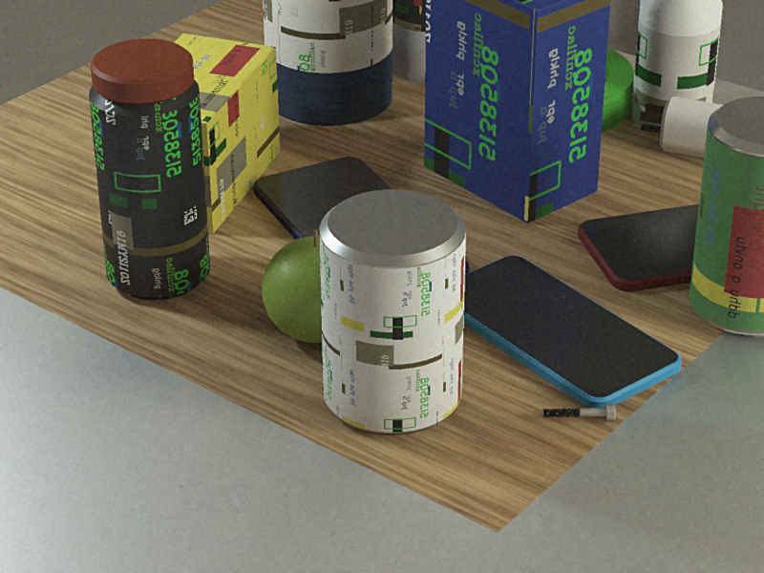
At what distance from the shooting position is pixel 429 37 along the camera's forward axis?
114.9 centimetres

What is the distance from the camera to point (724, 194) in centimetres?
99.3

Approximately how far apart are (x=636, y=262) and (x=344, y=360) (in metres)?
0.231

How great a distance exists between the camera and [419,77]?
51.32 inches

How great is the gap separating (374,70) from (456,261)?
1.168 ft

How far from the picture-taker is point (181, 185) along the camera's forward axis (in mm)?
1028

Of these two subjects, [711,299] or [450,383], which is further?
[711,299]

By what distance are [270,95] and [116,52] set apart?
0.593 feet

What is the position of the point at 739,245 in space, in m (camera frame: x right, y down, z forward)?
(0.195, -0.022, 1.001)

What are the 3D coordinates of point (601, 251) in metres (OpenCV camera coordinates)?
(0.131, -0.021, 1.096)

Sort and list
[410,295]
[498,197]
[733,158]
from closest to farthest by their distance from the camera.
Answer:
[410,295] < [733,158] < [498,197]

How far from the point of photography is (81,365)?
101.3 cm

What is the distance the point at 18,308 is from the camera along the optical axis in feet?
3.479

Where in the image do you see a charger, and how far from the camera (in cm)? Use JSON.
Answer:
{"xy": [680, 124], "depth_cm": 119.6}

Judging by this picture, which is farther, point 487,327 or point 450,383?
point 487,327

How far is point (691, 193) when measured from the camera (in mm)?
1172

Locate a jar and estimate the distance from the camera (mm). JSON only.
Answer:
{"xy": [150, 168], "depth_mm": 1014}

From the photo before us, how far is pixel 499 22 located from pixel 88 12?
2.566 metres

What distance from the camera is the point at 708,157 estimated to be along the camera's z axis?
0.999 metres
